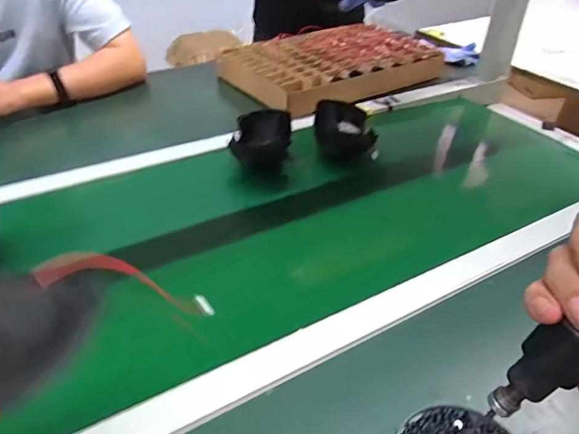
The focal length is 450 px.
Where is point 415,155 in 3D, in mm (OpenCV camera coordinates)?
(370, -179, 1312)

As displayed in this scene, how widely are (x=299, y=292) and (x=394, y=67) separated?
0.586 metres

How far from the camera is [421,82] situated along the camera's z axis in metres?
1.137

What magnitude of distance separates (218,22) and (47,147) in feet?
5.406

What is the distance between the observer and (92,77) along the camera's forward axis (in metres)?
0.935

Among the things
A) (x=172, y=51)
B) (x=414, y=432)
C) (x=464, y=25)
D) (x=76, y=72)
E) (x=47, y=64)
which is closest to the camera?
(x=414, y=432)

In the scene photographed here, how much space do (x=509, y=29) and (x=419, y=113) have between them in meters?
0.277

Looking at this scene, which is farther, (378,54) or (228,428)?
(378,54)

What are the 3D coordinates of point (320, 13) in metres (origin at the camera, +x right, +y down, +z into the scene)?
(0.093, -0.602, 1.349)

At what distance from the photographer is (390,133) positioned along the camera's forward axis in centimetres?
128.5

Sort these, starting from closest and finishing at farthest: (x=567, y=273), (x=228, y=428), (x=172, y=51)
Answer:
1. (x=567, y=273)
2. (x=228, y=428)
3. (x=172, y=51)

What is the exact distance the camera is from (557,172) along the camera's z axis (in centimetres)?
110.5

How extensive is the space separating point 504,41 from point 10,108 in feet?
3.592

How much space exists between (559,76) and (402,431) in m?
1.532

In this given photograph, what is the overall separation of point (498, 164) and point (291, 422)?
996 mm

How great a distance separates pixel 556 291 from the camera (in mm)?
204

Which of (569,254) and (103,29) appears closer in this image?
(569,254)

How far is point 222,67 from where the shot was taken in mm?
1033

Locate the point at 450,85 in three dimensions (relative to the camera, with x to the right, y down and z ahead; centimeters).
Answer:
(41.1, -33.3, 114.7)

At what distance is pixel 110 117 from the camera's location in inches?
38.70

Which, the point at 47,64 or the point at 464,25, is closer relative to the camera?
the point at 47,64

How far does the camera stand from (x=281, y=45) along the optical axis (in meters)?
1.126

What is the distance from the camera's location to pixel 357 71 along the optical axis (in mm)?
983
